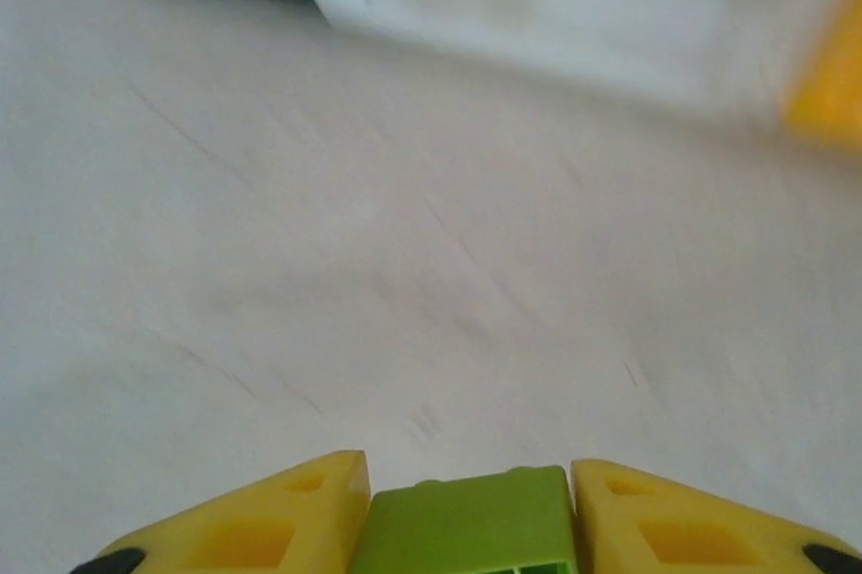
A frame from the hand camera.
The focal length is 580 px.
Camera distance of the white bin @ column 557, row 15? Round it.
around 5 inches

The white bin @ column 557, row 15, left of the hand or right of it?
right

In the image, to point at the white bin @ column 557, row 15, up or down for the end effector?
up

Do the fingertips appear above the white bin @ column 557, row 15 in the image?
no

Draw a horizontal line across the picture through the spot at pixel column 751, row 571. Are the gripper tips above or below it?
above

